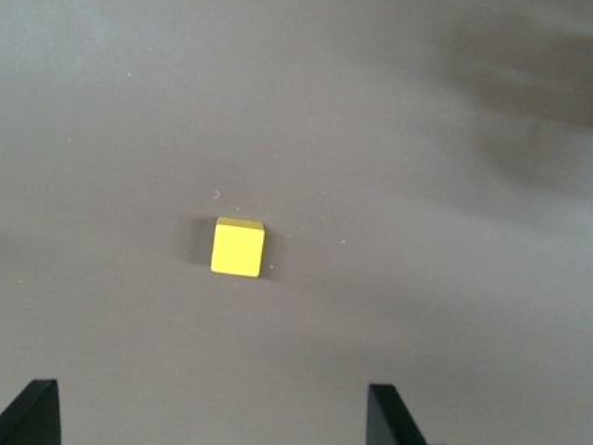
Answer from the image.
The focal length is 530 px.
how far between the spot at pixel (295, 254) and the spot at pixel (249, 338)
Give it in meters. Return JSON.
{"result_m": 0.111}
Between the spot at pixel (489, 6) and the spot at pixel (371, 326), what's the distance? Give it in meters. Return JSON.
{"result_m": 0.369}
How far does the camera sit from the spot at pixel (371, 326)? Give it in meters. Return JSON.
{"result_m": 0.611}
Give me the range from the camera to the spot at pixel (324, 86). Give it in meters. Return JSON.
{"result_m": 0.560}
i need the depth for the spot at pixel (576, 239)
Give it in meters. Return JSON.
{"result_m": 0.611}
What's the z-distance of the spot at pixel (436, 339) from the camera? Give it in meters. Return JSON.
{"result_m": 0.620}
